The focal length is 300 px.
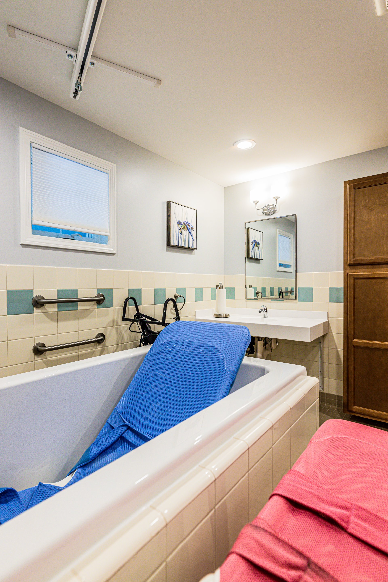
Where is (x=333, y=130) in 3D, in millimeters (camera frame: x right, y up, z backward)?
(1073, 1233, -2277)

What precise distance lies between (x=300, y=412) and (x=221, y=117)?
1.98 metres

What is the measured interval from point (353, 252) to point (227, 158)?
1.41 meters

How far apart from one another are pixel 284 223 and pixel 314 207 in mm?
328

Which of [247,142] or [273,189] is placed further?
[273,189]

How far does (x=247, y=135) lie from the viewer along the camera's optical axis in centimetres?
238

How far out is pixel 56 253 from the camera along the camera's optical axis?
1968 mm

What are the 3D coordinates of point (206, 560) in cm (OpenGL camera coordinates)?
(3, -66, -73)

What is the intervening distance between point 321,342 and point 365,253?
913 mm

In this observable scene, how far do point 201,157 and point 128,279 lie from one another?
1347 mm

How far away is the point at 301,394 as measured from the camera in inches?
51.1

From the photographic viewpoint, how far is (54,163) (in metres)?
1.95

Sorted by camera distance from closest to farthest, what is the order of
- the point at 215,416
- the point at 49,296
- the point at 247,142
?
the point at 215,416 < the point at 49,296 < the point at 247,142

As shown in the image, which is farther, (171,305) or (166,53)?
(171,305)

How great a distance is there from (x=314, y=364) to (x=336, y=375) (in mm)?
217

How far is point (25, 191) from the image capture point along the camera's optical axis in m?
1.81

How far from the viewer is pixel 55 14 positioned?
133 centimetres

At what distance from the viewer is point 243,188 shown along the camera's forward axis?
341 cm

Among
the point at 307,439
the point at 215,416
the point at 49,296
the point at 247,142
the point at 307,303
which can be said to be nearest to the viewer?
the point at 215,416

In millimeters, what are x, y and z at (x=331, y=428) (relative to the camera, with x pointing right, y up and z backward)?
(494, -494, -1069)

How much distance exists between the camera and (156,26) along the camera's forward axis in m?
1.40

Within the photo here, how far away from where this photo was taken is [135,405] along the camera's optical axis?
1407mm
